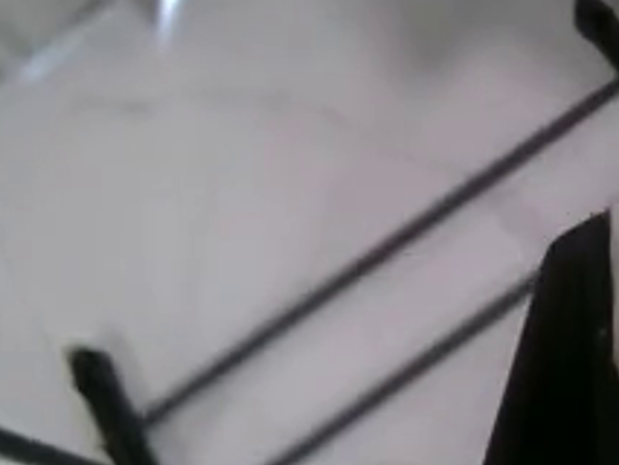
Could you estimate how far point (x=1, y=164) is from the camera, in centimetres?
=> About 138.3 cm
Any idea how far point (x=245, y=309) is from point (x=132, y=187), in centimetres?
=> About 25.1 cm
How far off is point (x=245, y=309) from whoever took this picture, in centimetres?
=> About 113.4 cm
